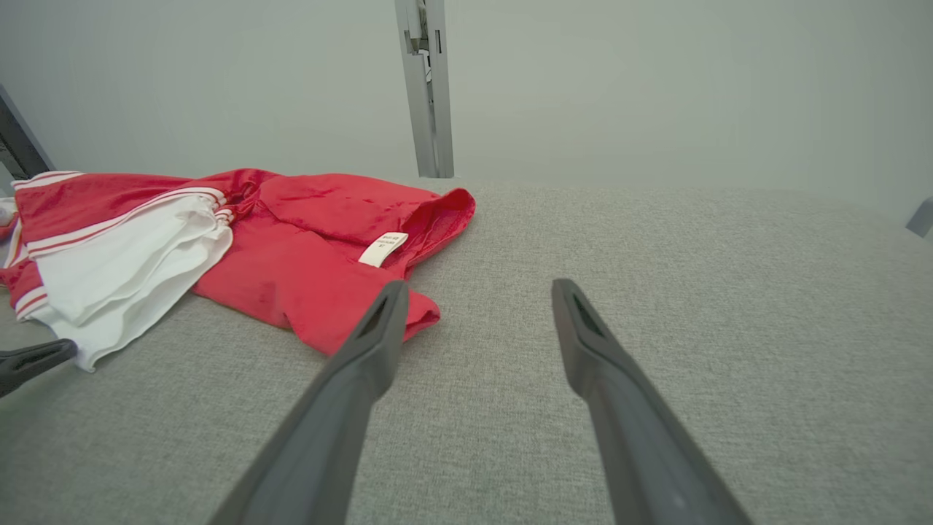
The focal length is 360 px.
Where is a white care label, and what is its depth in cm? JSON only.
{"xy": [393, 239], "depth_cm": 24.9}
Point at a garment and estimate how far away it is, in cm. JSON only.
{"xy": [306, 221], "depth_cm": 30.3}
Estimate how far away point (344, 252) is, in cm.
27.7
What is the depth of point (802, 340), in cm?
20.7
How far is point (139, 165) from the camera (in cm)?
85.1
